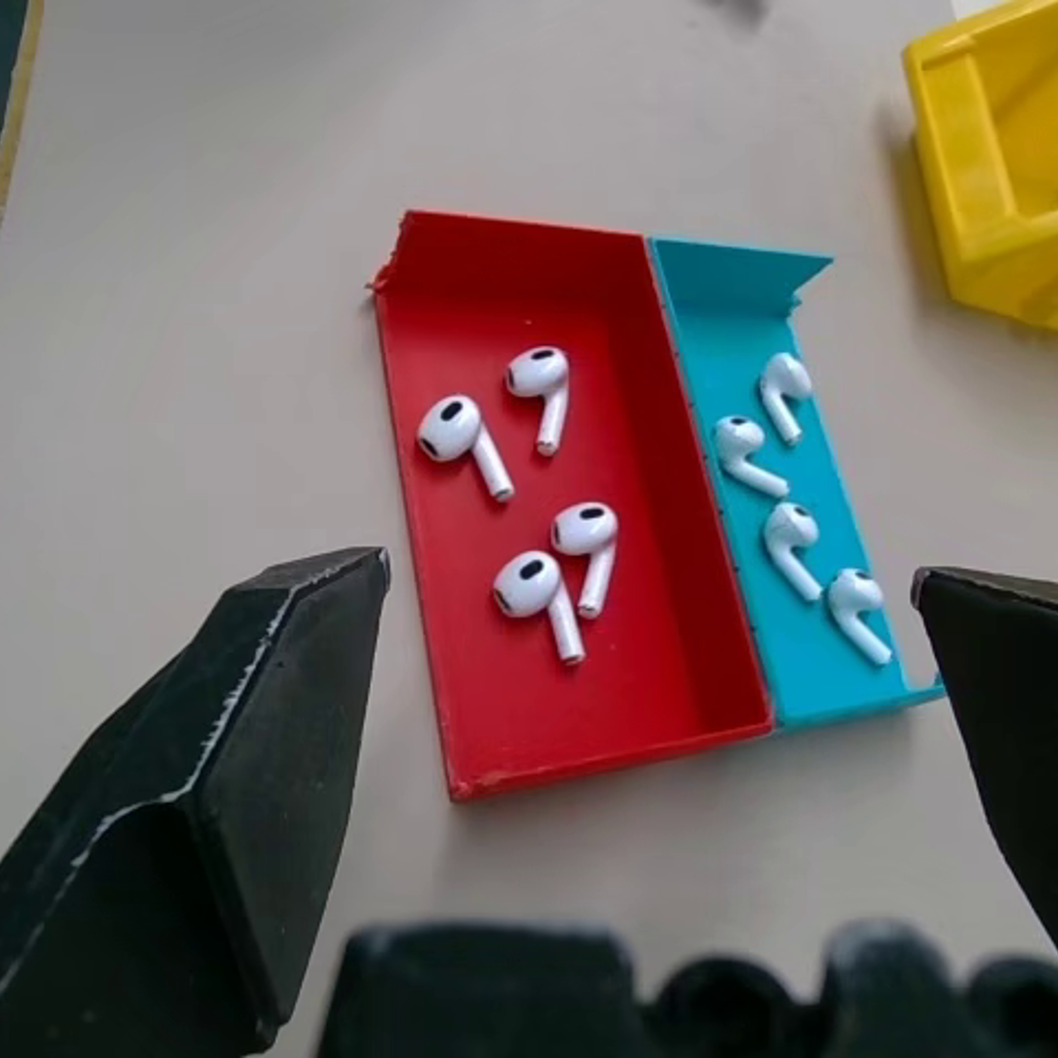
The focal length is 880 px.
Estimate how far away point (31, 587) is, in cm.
18.4
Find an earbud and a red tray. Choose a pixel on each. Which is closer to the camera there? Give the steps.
Earbud: pixel (455, 430), depth ≈ 22.4 cm
Red tray: pixel (472, 292), depth ≈ 25.3 cm
Depths: 22.4 < 25.3
Closer: earbud
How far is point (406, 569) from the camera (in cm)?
21.9
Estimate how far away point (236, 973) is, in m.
0.066
